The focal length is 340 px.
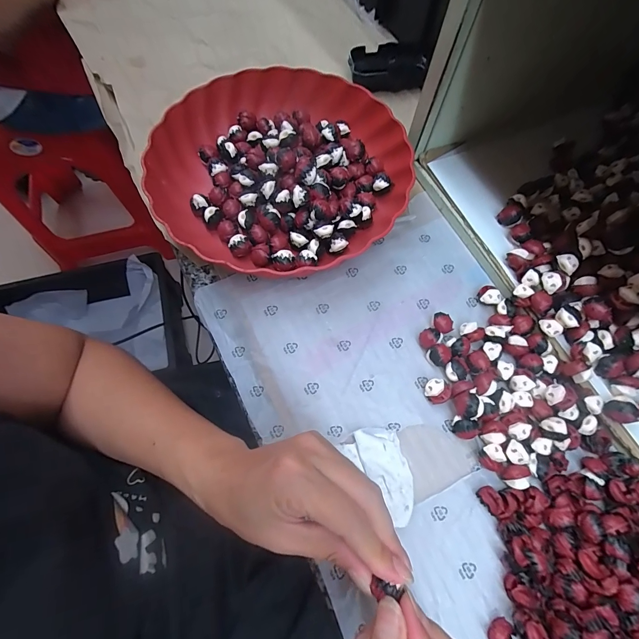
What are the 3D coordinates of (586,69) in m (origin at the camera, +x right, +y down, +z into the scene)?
(0.287, -0.269, 0.364)

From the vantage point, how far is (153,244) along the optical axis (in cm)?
105.5

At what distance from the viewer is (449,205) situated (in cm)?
34.5

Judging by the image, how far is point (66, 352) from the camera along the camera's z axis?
0.269 m

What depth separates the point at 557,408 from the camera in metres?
0.265

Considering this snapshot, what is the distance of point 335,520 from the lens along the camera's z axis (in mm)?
162

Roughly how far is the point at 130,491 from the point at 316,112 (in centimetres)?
40.8

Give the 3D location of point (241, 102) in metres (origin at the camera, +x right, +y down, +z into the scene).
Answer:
(-0.084, -0.233, 0.363)

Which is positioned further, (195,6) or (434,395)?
(195,6)

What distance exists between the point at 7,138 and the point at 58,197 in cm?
58.6

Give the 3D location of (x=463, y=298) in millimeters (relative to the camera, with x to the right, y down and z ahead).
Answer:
(135, -20, 316)

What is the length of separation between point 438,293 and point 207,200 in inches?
9.51

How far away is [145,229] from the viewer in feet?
3.294

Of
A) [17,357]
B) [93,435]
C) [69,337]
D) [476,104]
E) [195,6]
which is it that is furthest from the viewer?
[195,6]

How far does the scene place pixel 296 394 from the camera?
0.281 meters

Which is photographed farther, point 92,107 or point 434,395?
point 92,107

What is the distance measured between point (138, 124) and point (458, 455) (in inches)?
22.71

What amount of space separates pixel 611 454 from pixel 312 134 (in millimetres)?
380

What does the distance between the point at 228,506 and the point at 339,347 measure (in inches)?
5.89

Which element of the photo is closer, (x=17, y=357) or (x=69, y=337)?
(x=17, y=357)

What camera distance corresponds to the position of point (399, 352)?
0.298m

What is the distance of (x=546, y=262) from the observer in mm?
296

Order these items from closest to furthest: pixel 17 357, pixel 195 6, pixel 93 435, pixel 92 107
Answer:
pixel 17 357 < pixel 93 435 < pixel 195 6 < pixel 92 107
